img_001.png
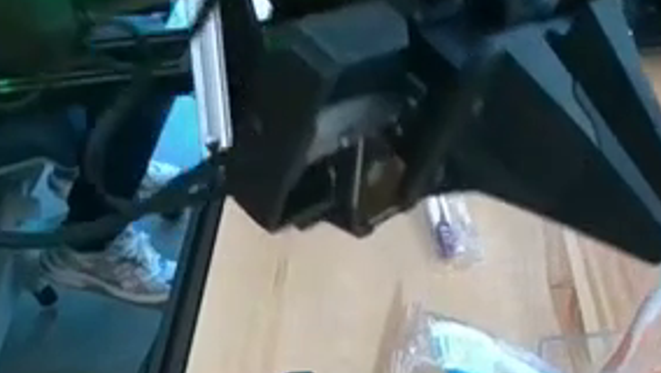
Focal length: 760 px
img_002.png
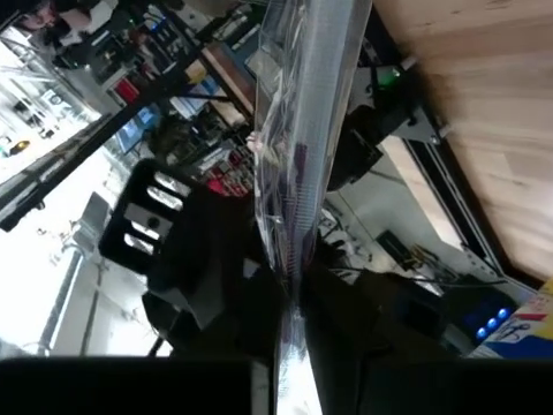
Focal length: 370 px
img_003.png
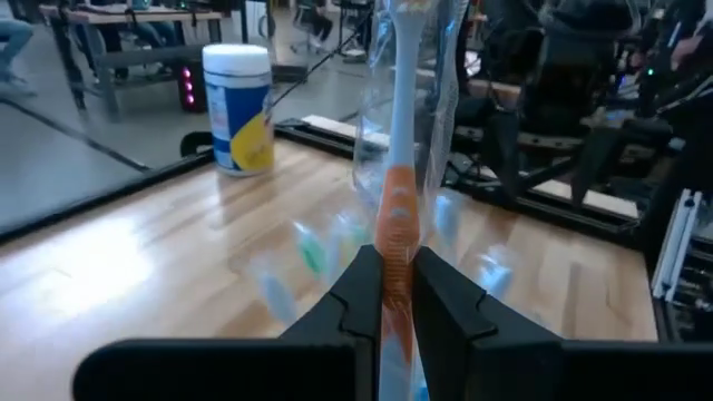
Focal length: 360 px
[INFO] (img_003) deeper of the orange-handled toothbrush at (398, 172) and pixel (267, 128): pixel (267, 128)
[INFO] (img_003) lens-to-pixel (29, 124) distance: 115 inches
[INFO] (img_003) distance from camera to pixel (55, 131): 112 inches
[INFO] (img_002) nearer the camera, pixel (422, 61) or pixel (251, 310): pixel (251, 310)
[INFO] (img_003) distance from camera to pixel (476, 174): 27 inches
